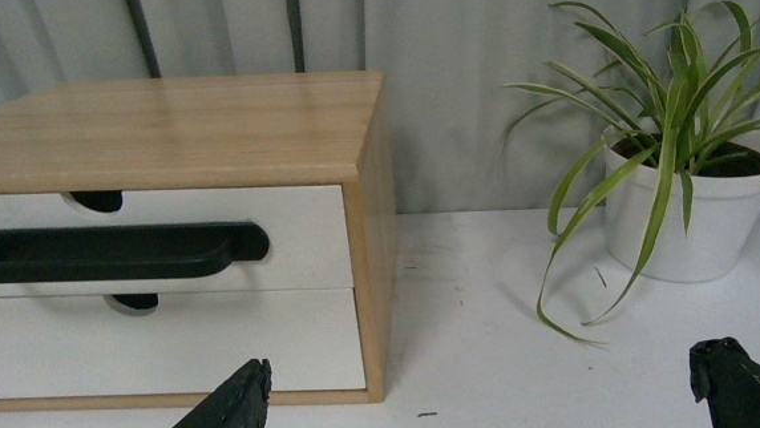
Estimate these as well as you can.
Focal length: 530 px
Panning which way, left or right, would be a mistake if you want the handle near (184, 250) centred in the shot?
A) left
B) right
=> B)
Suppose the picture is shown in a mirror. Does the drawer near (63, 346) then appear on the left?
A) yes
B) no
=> B)
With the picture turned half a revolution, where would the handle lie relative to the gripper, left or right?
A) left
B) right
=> B)
